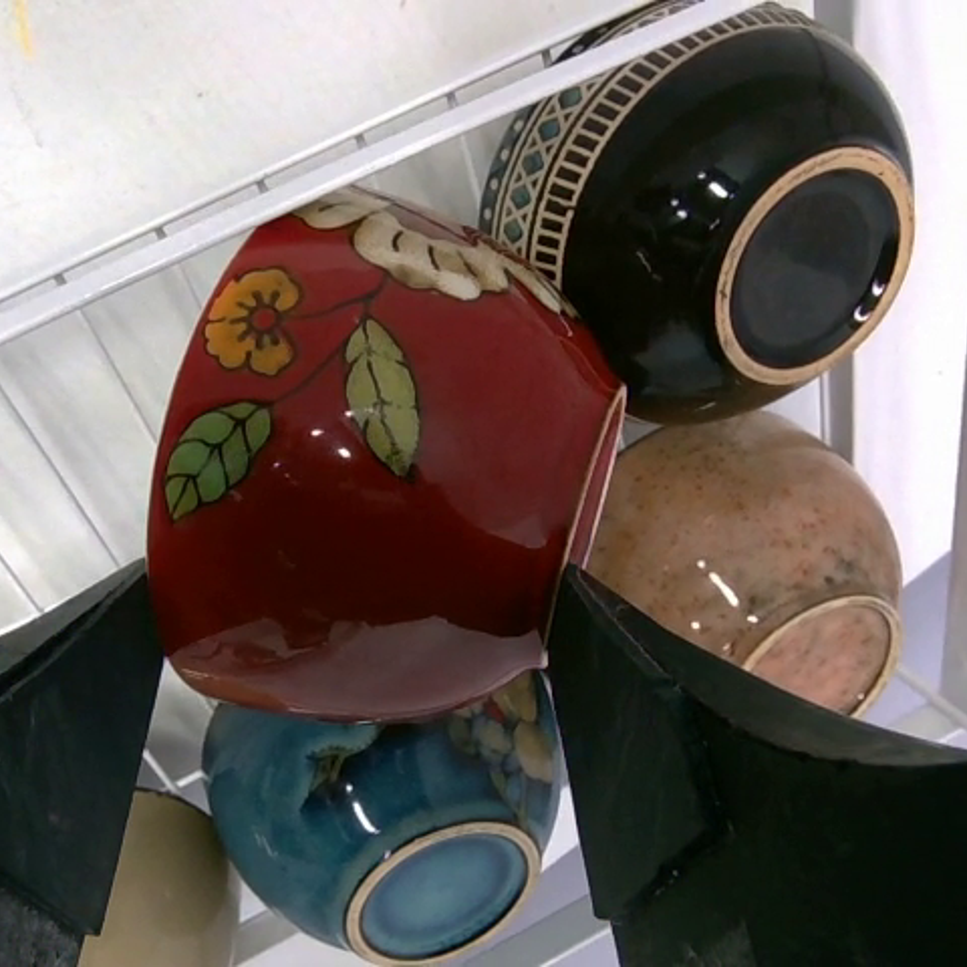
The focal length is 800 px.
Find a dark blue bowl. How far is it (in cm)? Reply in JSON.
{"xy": [387, 839], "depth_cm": 21.4}
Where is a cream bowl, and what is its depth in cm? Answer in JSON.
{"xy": [156, 897], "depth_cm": 24.1}
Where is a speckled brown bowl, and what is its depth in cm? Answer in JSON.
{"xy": [740, 544], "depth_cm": 22.8}
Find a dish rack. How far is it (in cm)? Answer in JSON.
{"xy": [125, 260], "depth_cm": 14.0}
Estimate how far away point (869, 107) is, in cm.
17.1
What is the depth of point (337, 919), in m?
0.22
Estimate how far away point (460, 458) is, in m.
0.13
